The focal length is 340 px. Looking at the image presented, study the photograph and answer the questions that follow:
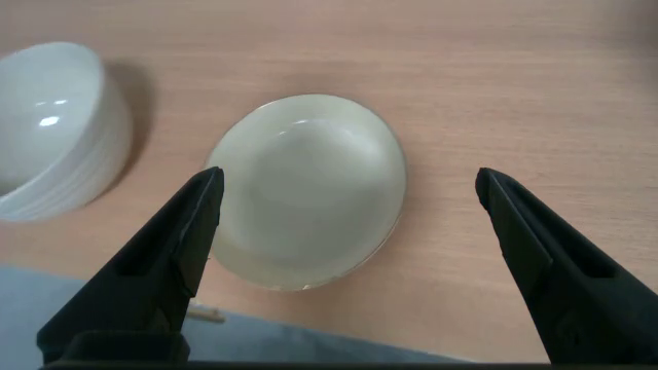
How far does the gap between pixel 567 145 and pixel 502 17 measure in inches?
6.31

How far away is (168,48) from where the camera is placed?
15.63 inches

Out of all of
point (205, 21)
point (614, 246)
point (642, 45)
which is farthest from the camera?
point (205, 21)

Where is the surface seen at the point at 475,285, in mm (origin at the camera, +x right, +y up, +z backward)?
(95, -65, -213)

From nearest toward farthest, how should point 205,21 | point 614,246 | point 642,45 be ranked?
1. point 614,246
2. point 642,45
3. point 205,21

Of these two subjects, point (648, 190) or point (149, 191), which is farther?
point (149, 191)

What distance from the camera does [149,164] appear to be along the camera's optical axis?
308 millimetres

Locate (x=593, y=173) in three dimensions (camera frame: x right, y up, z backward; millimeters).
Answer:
(190, 7, -237)

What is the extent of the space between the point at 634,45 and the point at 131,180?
457 millimetres

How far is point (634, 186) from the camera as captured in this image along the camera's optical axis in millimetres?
228

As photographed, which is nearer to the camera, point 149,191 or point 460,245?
point 460,245

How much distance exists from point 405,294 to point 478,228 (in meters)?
0.068

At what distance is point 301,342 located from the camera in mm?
220

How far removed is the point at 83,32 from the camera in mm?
447

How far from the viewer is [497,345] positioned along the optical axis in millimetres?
196

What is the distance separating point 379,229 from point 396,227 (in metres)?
0.014

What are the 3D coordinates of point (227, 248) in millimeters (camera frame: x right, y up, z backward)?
(-71, -46, -241)

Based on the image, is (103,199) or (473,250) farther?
(103,199)

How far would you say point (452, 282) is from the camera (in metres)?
0.216

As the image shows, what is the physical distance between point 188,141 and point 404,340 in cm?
24.9

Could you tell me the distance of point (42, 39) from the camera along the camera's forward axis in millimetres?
455

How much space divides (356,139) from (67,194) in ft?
0.712

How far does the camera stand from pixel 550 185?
0.238 m
